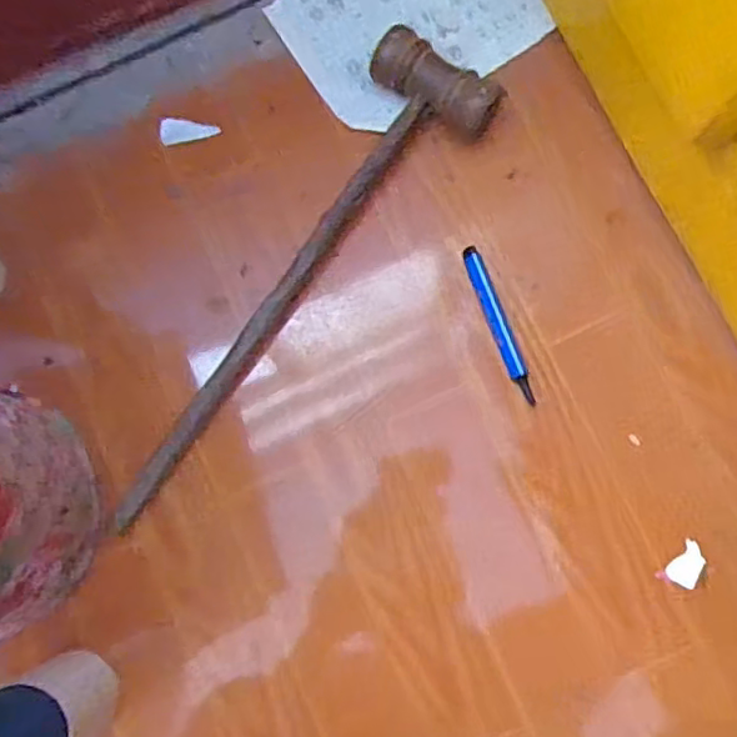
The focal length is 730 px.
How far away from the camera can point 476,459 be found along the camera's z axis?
49.0cm

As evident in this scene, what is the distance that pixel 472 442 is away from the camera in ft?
1.614

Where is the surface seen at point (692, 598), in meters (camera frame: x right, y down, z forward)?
(0.208, 0.148, 0.468)

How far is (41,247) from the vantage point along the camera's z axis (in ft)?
1.727

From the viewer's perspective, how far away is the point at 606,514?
0.479 meters

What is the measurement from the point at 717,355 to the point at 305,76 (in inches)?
13.77

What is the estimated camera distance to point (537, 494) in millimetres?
483

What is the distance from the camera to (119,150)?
53.3cm

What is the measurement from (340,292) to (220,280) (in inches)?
3.37

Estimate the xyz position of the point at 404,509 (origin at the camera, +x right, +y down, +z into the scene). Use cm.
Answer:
(2.4, 9.4, 49.0)

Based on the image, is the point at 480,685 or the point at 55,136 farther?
the point at 55,136

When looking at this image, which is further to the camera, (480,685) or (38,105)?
(38,105)

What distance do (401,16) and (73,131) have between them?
256mm

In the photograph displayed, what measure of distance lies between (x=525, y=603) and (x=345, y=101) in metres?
0.371

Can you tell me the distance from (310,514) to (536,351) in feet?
0.618

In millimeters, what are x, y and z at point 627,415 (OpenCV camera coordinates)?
(173, 31, 487)

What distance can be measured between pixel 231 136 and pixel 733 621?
471 mm

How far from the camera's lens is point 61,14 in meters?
0.557

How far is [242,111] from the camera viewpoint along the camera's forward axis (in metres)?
0.532

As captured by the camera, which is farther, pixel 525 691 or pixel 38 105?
pixel 38 105

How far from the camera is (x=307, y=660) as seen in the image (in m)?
0.484
